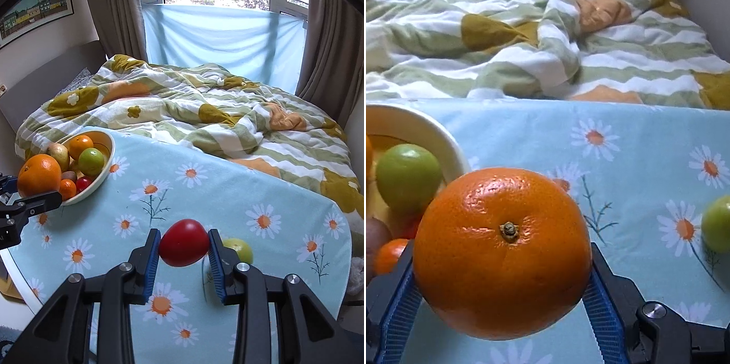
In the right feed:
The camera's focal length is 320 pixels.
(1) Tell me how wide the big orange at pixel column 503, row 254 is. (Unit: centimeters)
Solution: 5.3 centimeters
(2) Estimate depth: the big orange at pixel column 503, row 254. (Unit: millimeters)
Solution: 81 millimeters
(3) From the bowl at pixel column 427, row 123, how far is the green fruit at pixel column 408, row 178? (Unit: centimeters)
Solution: 6.7 centimeters
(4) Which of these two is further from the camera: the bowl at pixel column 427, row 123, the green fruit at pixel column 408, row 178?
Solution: the bowl
